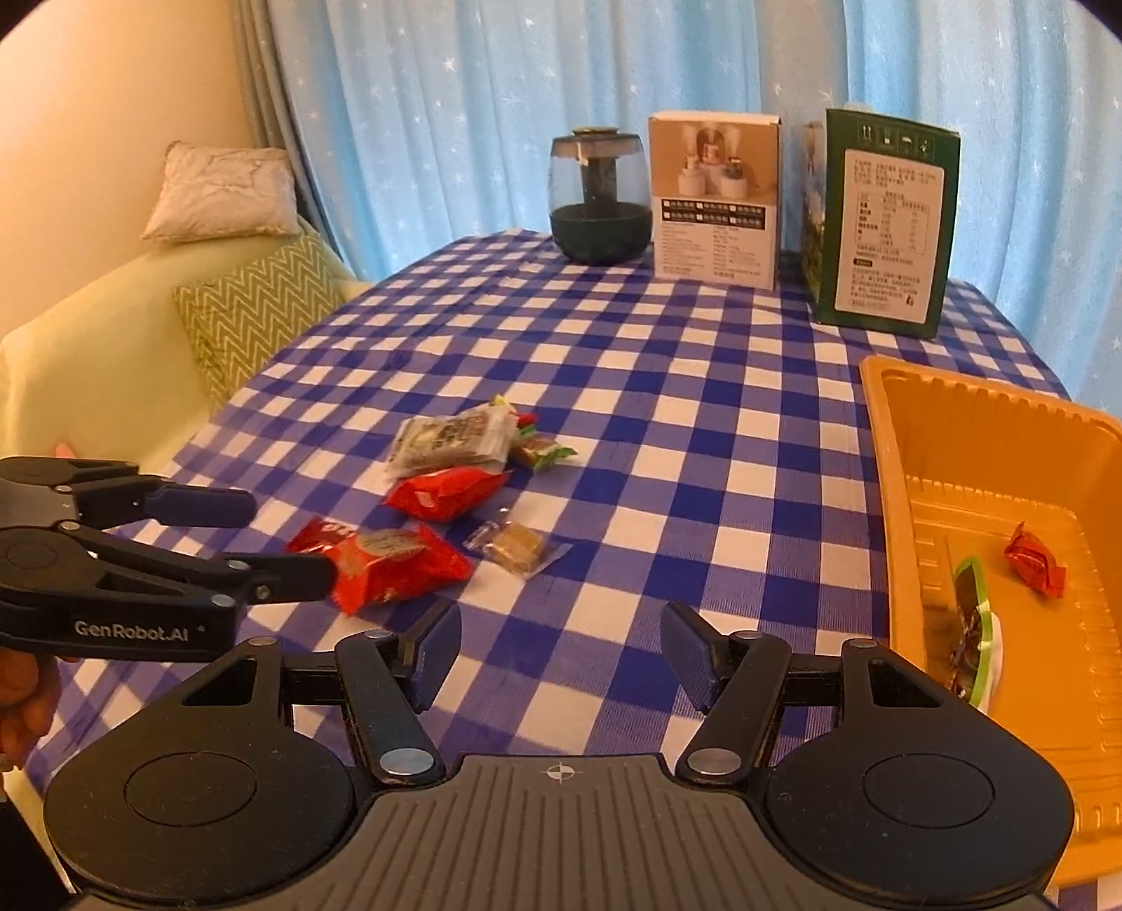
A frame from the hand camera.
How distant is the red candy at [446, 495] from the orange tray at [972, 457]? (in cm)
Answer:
31 cm.
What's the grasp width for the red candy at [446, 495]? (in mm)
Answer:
26 mm.
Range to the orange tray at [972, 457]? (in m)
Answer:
0.25 m.
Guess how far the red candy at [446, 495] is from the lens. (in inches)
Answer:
11 in.
